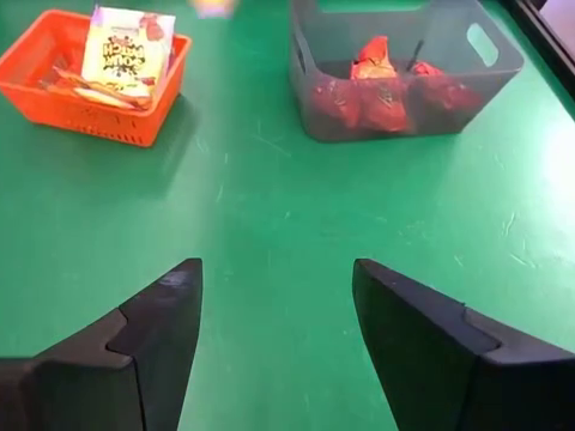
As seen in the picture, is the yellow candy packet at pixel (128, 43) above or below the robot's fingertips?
above
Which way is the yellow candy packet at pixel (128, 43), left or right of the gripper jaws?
left
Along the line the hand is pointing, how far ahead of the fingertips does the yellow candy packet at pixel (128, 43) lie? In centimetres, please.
27.9
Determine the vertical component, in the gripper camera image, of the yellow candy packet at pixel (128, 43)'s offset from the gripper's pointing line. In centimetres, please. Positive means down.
-7.8
